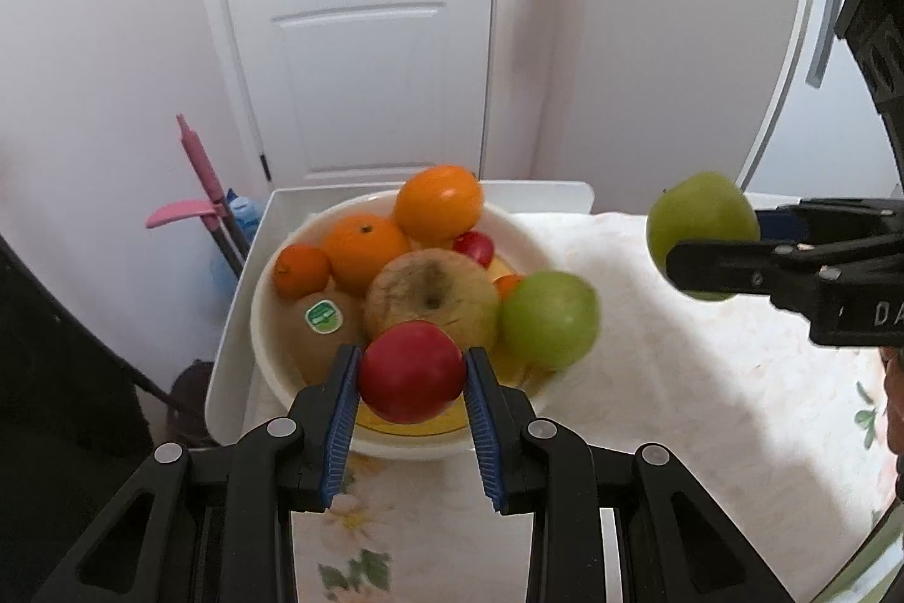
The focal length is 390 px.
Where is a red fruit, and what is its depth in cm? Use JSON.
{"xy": [410, 373], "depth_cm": 10.3}
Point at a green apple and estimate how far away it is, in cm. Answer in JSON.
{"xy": [552, 311], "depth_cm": 16.7}
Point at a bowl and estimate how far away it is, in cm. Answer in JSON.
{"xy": [517, 250], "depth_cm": 26.7}
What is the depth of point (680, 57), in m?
0.441
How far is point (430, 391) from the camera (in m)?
0.104
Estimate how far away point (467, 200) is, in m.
0.243
